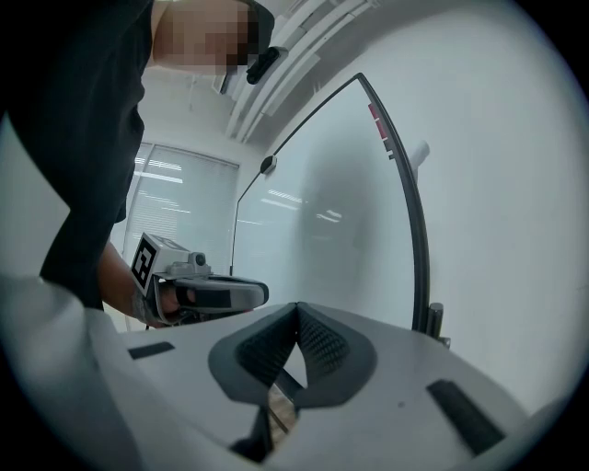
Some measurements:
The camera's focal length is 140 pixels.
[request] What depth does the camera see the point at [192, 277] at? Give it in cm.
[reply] Looks like 15.7cm.
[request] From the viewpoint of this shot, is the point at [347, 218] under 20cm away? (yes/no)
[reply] no
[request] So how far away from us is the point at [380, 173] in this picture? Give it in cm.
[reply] 21.1cm or so.
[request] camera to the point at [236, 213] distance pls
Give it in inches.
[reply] The point at [236, 213] sits about 46.2in away.
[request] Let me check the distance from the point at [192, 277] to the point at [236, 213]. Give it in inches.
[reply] Straight line: 44.0in.
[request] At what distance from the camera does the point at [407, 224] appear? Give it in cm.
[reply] Its depth is about 17.2cm.
